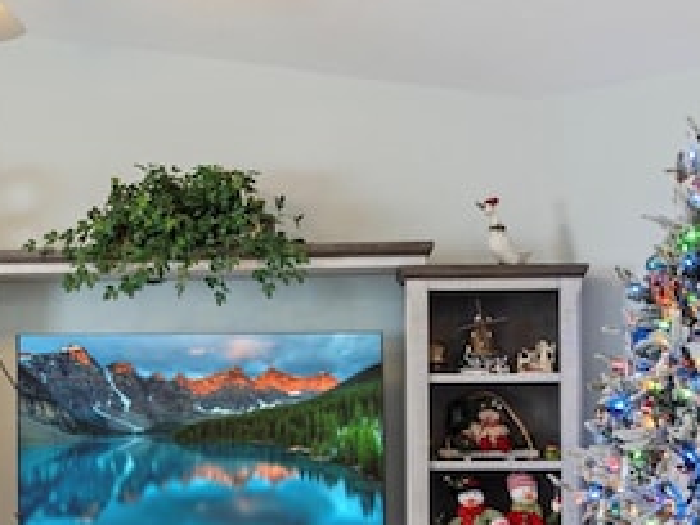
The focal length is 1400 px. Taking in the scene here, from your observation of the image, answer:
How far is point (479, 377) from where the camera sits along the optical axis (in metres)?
5.26

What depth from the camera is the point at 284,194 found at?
5.68 m

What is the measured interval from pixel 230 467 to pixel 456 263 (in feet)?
3.90

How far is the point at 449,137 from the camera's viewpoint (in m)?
5.70

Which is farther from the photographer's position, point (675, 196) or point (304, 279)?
point (304, 279)

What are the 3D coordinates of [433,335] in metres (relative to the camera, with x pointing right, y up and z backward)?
(0.33, -0.29, -5.60)

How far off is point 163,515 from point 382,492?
839mm

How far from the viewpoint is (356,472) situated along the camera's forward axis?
5310 millimetres

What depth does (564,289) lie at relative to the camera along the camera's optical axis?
526 cm

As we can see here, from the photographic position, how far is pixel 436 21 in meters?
4.94

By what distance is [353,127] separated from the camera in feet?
18.7

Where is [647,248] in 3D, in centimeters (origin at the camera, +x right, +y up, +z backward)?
(111, 5, -540)

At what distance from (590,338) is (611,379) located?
94cm

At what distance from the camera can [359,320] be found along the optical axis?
5694 mm

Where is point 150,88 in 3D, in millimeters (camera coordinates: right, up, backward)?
(-819, 711, -5732)

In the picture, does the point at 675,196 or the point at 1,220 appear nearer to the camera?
the point at 675,196

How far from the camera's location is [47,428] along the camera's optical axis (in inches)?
209

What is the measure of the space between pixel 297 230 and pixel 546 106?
1108 mm

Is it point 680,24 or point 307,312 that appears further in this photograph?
point 307,312

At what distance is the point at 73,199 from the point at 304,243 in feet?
3.34

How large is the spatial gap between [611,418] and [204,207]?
1679 mm
